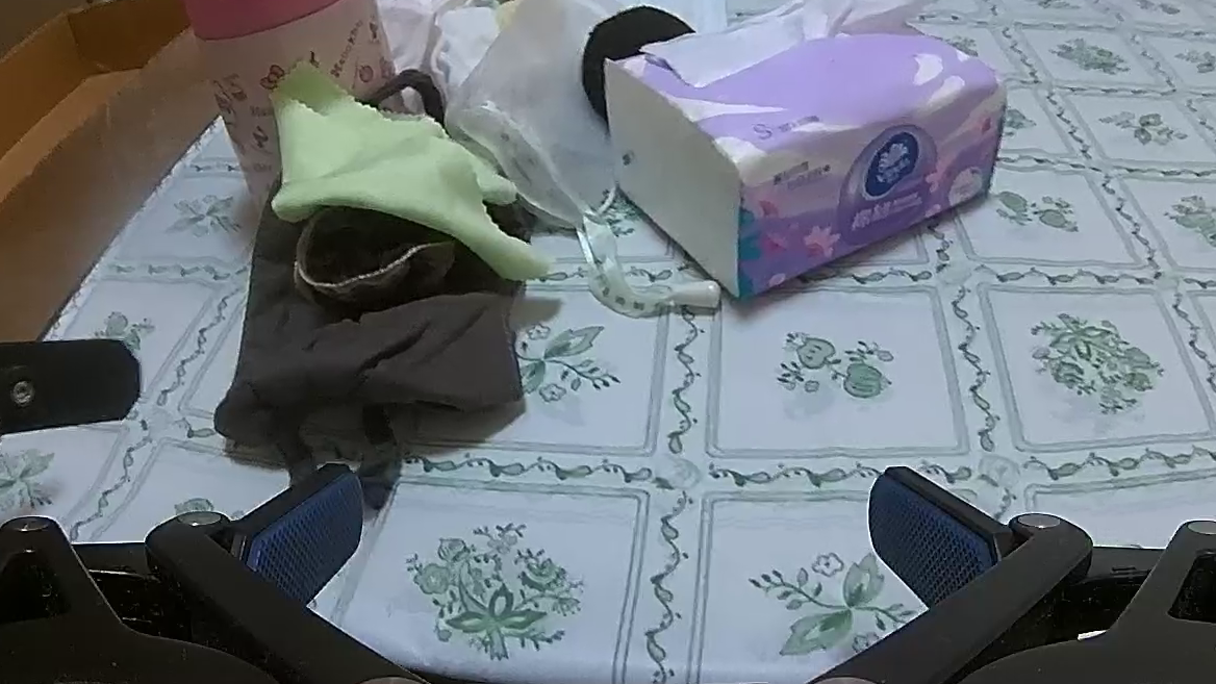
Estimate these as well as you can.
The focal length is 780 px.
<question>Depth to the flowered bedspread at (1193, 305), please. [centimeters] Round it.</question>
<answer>25</answer>
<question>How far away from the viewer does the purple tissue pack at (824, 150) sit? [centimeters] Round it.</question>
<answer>25</answer>
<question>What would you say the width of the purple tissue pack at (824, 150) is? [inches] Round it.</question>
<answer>3</answer>
